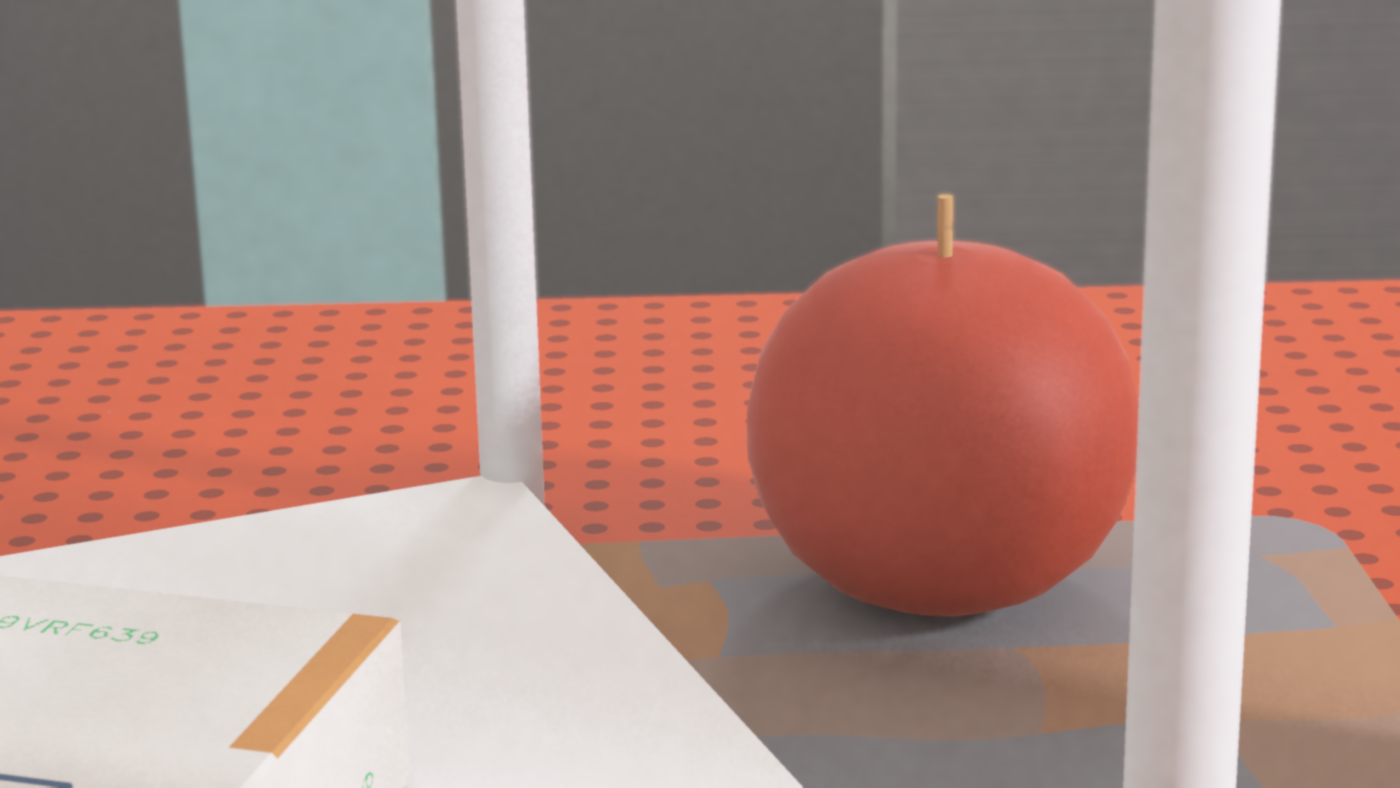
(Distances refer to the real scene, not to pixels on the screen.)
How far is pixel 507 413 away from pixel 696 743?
10.9 centimetres

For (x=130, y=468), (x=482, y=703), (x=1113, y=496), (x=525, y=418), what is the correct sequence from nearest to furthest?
(x=482, y=703), (x=1113, y=496), (x=525, y=418), (x=130, y=468)

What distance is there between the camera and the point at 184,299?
3.260 m

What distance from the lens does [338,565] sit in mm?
469

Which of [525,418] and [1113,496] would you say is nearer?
[1113,496]

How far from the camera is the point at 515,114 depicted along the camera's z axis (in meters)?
0.480

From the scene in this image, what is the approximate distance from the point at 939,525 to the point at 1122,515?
83mm

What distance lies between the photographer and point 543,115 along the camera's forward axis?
402.8 centimetres

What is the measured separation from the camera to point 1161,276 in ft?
0.875

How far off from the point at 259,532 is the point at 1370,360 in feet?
0.806

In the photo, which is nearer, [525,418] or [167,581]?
[167,581]

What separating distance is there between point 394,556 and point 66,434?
11.8 centimetres

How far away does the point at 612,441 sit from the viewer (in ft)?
1.804

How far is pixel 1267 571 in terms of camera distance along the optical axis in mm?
484

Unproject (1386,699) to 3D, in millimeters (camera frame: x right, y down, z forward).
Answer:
(110, 49, 437)

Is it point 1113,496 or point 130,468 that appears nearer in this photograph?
point 1113,496

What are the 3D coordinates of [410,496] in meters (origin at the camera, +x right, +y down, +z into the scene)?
(-0.053, 0.019, 0.497)

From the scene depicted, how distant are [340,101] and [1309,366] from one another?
186.0 cm

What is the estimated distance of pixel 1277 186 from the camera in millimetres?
3040

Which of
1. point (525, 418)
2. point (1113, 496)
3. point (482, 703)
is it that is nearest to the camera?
point (482, 703)

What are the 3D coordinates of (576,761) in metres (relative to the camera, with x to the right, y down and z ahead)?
(-0.018, 0.054, 0.402)

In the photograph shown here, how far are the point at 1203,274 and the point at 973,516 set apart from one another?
17.5 cm

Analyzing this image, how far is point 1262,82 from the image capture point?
0.259 metres
